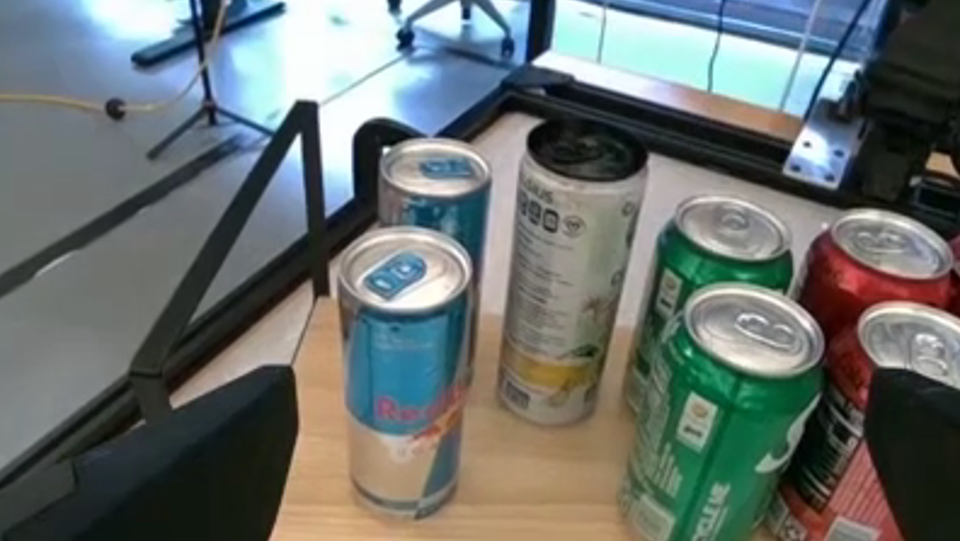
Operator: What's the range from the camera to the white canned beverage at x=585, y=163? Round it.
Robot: 0.34 m.
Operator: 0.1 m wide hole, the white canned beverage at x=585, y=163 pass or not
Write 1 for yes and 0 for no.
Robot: 1
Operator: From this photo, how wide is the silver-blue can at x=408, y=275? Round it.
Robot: 0.05 m.
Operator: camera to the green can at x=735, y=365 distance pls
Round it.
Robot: 0.29 m.
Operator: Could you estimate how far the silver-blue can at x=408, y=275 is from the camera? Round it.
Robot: 0.30 m.
